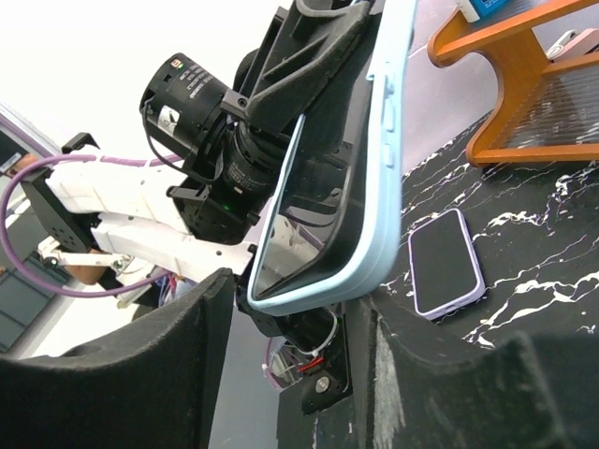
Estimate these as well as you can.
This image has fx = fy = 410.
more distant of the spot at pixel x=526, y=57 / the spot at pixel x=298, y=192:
The spot at pixel x=526, y=57.
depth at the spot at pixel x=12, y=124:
67.8 cm.
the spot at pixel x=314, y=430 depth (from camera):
43.1 cm.
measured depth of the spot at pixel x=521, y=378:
3.5 cm.
